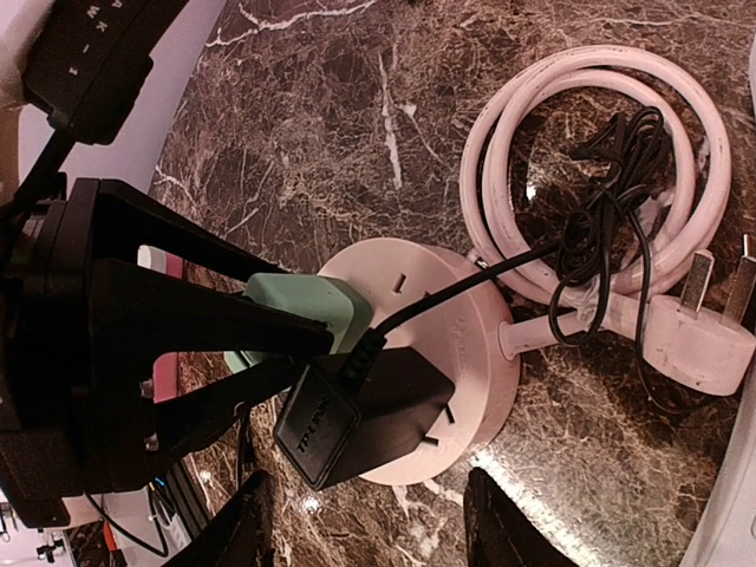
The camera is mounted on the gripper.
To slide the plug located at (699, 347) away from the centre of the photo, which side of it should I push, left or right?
left
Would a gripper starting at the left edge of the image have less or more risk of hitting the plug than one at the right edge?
less
